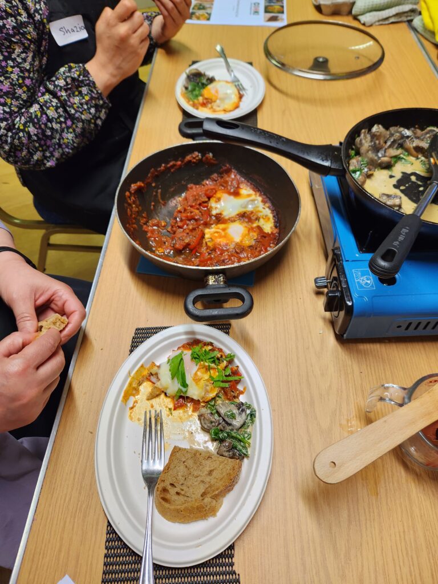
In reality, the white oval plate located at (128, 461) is 0.275 m wide.
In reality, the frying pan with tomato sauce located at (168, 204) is 0.288 m wide.
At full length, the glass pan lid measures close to 0.276 m.
